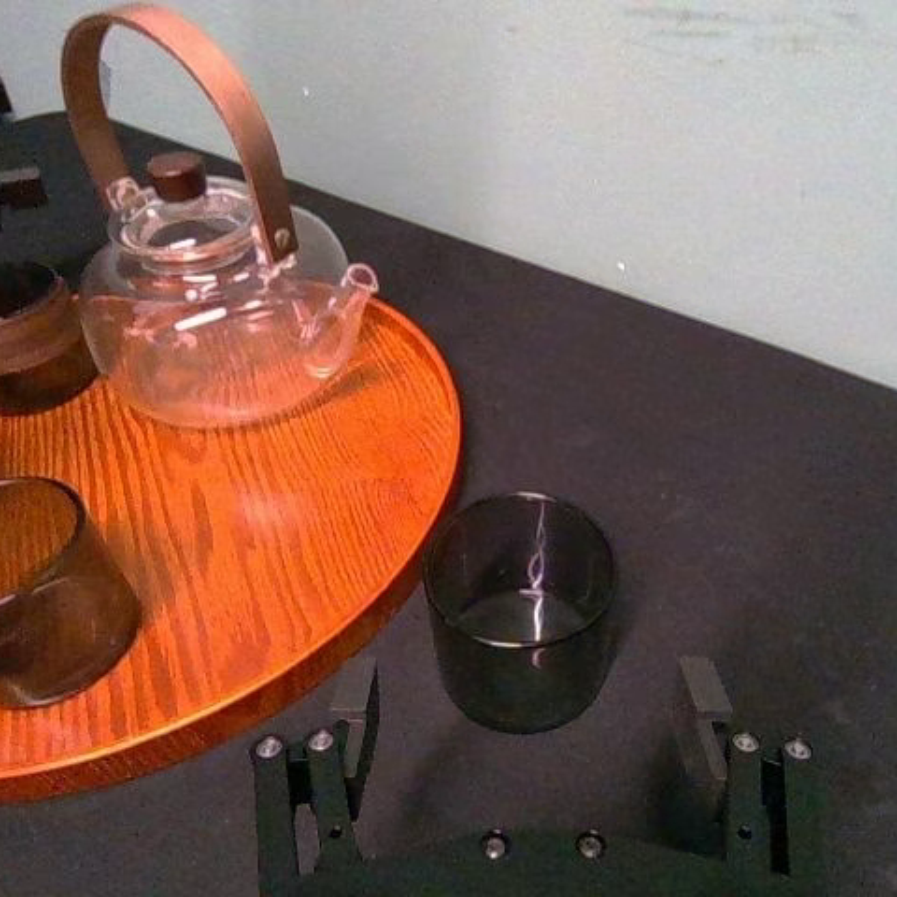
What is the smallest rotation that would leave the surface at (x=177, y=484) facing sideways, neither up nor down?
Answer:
90°.
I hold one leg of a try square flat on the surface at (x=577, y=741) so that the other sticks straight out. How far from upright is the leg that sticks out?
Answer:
0°.
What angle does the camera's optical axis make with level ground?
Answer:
42°.
